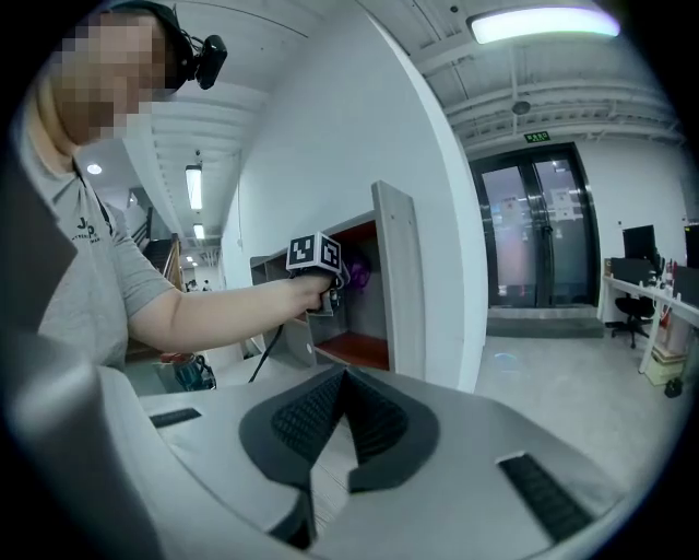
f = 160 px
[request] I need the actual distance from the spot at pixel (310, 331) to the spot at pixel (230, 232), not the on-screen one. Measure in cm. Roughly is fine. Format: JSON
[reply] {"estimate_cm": 255}
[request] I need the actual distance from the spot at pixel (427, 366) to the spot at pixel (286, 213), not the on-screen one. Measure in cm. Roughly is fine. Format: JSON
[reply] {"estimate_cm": 79}
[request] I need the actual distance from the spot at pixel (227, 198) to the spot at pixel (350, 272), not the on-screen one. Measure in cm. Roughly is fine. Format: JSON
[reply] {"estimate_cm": 300}
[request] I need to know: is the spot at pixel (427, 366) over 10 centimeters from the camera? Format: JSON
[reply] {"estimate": true}
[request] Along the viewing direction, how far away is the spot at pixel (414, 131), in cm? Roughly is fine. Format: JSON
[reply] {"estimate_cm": 27}
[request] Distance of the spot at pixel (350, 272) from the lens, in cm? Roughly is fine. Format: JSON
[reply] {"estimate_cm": 40}
